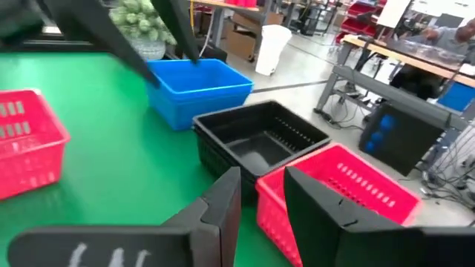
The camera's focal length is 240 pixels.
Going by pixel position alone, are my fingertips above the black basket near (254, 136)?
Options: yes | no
no
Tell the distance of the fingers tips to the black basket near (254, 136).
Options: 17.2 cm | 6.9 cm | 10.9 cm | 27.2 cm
27.2 cm
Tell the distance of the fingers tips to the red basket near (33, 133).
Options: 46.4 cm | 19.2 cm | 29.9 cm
29.9 cm
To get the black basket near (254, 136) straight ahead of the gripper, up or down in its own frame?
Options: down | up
down
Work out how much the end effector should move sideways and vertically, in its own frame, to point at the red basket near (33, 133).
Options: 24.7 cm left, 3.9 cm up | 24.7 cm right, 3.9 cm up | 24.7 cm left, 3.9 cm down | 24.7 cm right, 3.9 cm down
24.7 cm left, 3.9 cm down
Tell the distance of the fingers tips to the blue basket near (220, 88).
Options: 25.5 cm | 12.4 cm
25.5 cm
